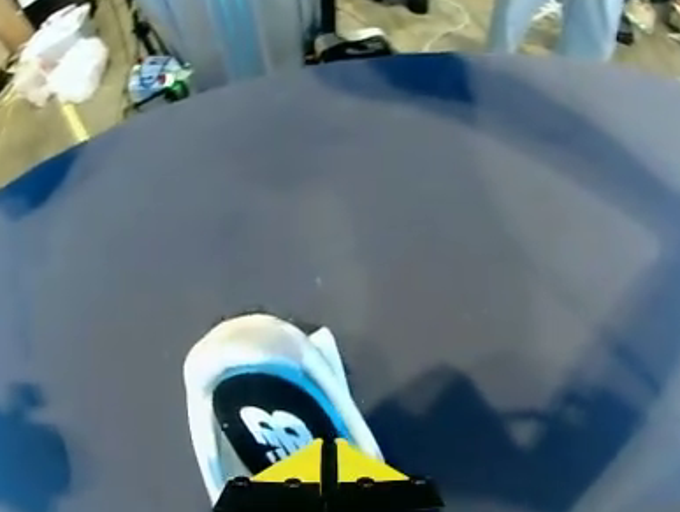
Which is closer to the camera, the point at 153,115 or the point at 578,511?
the point at 578,511

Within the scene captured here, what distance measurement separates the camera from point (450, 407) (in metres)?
0.244

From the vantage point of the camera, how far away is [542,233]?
29.1 centimetres

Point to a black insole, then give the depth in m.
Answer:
(273, 428), 0.154 m

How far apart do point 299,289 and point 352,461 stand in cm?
19.0

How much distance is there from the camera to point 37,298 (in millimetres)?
272

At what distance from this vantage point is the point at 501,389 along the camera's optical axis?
0.247m

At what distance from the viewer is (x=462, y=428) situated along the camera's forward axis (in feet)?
0.780

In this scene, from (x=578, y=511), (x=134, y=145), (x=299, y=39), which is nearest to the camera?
(x=578, y=511)

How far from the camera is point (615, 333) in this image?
260mm

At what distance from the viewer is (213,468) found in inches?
6.15

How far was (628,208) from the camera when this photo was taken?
30.3 centimetres

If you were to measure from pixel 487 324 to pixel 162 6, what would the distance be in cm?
70.2

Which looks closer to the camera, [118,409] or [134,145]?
[118,409]

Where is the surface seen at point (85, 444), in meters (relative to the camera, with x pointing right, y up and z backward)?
(-0.216, -0.151, -0.228)

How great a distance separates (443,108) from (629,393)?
319 millimetres

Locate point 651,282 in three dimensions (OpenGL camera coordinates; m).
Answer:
(0.313, -0.015, -0.276)

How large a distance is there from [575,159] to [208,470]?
1.342ft
